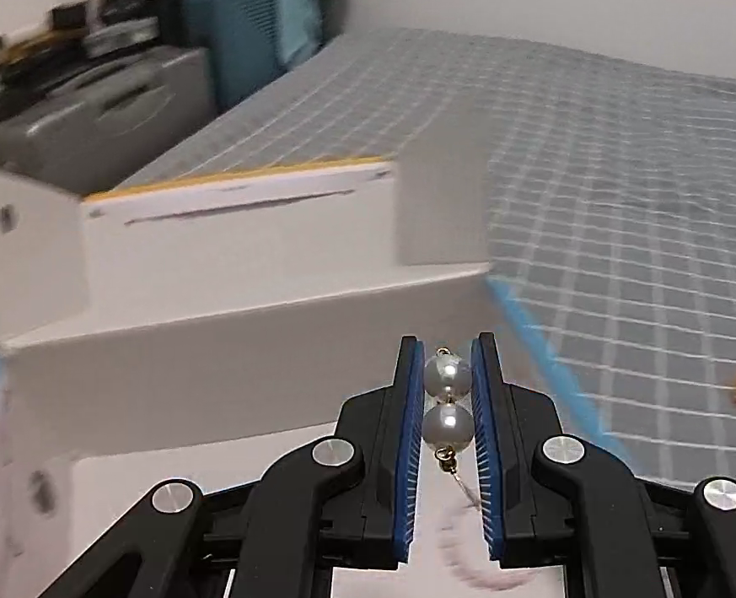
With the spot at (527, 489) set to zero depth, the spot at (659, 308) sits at 0.404 m.
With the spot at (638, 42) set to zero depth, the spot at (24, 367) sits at -0.728 m.
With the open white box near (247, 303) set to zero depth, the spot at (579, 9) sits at 0.721 m.
